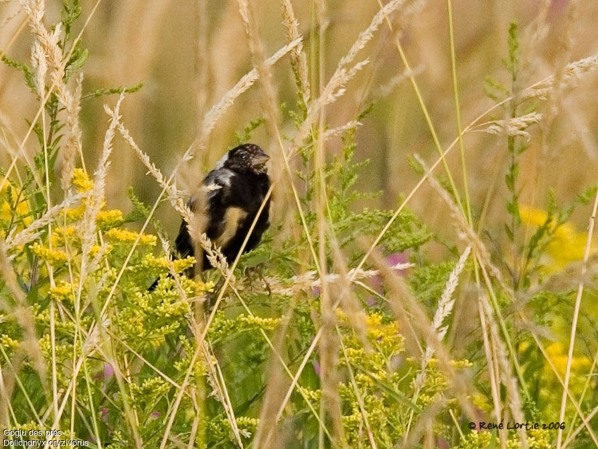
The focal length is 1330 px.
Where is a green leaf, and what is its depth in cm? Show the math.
Position in the image: (112, 91)
Endpoints: (81, 96), (142, 86)
Size in the image = sqrt((142 - 81)^2 + (96 - 86)^2) = 62 px
Real size: about 5.0 cm
Depth = focal length * real size / size in the image = 1330 * 5.0 / 62 = 107.3 cm
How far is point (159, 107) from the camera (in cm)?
151.8
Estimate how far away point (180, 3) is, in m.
1.59
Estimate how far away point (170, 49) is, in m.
1.57
